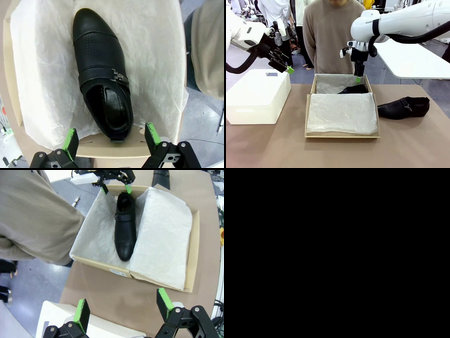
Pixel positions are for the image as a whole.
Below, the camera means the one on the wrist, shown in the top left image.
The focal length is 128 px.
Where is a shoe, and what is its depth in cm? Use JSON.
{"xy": [101, 70], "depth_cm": 19.3}
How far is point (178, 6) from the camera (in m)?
0.132
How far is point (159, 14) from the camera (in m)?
0.174
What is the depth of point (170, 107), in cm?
18.1
